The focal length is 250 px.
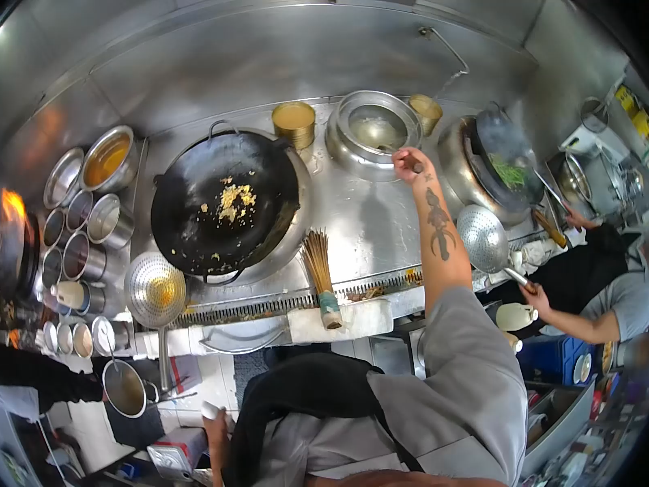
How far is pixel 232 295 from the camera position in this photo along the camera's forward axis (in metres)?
0.733

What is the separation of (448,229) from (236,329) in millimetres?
587

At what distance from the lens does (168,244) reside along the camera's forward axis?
0.599 meters

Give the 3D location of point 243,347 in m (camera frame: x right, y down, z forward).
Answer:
(-0.219, 0.287, 0.620)

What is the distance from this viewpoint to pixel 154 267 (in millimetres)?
676

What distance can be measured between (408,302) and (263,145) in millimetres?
645

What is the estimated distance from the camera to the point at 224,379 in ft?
4.041

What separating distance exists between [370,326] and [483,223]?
0.595 meters

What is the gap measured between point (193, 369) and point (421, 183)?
148.7 cm

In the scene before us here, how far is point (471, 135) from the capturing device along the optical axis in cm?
85.3

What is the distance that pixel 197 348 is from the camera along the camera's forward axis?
1.998 feet

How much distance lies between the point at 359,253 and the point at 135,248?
84.1 centimetres

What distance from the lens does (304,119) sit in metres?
0.806

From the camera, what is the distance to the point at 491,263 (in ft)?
2.547

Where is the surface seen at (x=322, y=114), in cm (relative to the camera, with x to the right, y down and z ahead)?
(0.1, -53.7, 94.5)

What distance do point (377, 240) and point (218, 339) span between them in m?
0.594

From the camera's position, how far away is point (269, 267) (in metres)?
0.752

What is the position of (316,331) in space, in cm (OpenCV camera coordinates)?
(-2.0, 23.6, 63.9)

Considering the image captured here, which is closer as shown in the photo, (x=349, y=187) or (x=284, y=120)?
(x=284, y=120)
